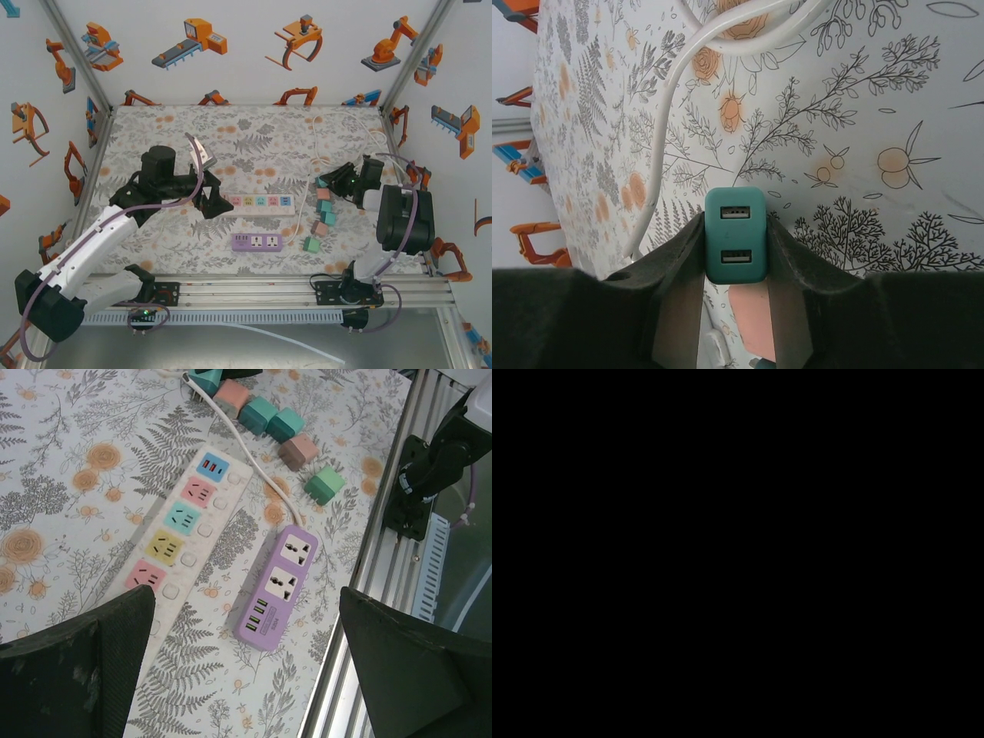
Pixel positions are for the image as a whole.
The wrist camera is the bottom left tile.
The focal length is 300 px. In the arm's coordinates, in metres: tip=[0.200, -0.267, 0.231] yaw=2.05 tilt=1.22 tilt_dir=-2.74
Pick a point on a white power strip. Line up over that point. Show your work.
White power strip: pixel (188, 515)
Going straight down, the gripper lands at: (206, 631)
Error right in the picture ≈ -0.031 m
Error up in the picture ≈ 0.132 m
Picture right, in the arm's axes = (cos(yaw), sin(yaw)) = (cos(2.05), sin(2.05)) = (-0.461, 0.887)
Picture up, in the arm's axes = (-sin(yaw), cos(yaw)) = (-0.887, -0.461)
Move = error right × picture right + error up × picture up = -0.031 × (-0.461, 0.887) + 0.132 × (-0.887, -0.461) = (-0.103, -0.088) m
Goal = tip + move = (0.200, -0.267) + (-0.103, -0.088) = (0.097, -0.355) m
Distance to move = √((-0.103)² + (-0.088)²) = 0.135 m
Lined up to begin with (within 0.02 m)? 0.135 ≥ 0.02, so no
